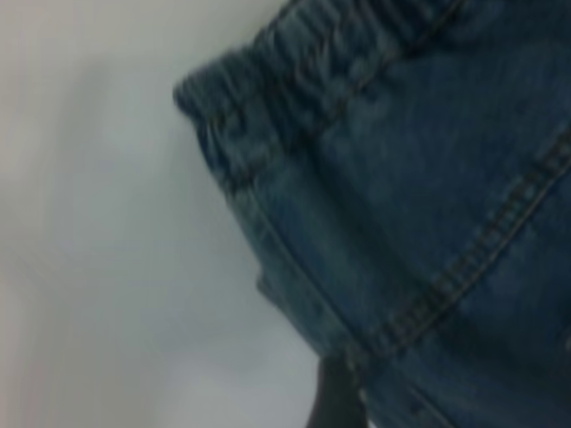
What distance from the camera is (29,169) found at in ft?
0.95

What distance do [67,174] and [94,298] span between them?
0.06 m

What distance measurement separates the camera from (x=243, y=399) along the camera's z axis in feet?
0.87

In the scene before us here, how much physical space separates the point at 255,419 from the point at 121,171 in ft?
0.39

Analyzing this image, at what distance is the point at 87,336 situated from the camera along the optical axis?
28.1 cm

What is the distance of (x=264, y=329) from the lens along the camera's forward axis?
0.26 m

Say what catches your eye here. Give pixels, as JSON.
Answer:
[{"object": "waistband", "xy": [328, 44]}]

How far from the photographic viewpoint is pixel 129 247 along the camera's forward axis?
0.28m

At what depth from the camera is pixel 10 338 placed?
290 mm

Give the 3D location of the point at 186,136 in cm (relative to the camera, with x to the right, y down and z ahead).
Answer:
(-4.2, -3.3, 27.2)

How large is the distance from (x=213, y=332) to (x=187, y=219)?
49 millimetres

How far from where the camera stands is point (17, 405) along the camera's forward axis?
289 millimetres

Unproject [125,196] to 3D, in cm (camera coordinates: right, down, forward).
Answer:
(-7.0, -0.8, 27.8)

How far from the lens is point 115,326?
10.91 inches

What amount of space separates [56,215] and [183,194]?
2.42 inches
